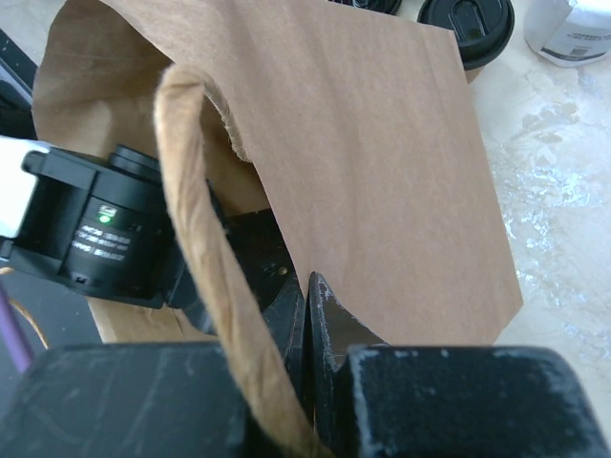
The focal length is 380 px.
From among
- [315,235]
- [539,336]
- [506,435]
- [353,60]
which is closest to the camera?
[506,435]

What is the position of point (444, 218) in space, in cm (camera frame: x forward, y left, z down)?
(23.2, -8.1, -1.0)

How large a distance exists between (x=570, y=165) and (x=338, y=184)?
37.2 cm

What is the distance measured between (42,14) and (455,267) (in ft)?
2.392

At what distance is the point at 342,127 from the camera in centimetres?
18.5

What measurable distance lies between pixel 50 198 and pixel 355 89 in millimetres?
168

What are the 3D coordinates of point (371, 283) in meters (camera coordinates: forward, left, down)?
(0.181, -0.028, 0.024)

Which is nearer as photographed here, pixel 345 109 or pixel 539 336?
pixel 345 109

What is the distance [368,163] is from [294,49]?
6.6 cm

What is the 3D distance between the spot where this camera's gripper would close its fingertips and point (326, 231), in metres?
0.024

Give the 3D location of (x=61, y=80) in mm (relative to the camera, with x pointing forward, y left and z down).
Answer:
(196, 133, -81)

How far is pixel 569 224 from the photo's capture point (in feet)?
1.363

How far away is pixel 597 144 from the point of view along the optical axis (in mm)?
412

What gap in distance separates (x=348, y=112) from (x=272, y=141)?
2.46 inches

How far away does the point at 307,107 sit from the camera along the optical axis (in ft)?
0.554

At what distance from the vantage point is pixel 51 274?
0.626 ft

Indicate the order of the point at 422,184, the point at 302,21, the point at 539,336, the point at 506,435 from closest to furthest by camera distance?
1. the point at 506,435
2. the point at 302,21
3. the point at 422,184
4. the point at 539,336

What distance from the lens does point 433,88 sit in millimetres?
246

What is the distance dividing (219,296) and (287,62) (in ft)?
0.437

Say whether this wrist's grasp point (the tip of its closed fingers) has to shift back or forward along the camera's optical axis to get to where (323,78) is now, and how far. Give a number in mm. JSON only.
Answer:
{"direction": "forward", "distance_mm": 31}

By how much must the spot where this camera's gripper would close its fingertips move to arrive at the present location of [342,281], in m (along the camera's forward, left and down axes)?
(0.015, -0.014, 0.002)

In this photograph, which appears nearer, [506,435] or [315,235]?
[506,435]

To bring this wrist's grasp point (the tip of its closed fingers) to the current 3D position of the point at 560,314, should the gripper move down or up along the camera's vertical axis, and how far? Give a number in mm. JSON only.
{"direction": "down", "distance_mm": 71}

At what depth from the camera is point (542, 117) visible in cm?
42.5

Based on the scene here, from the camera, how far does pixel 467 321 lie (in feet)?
0.765

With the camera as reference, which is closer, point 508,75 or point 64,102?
point 64,102

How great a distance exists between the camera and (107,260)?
7.67 inches
